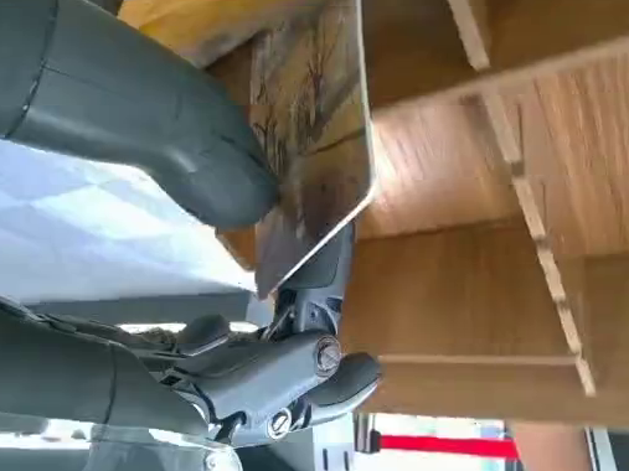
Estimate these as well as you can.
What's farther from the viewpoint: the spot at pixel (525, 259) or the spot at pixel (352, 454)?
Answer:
The spot at pixel (352, 454)
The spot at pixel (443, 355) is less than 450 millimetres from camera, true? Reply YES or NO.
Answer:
YES
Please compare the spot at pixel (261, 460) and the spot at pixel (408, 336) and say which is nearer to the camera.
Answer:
The spot at pixel (408, 336)
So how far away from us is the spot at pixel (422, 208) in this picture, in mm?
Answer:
231 millimetres
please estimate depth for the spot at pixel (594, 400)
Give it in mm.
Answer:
208 millimetres
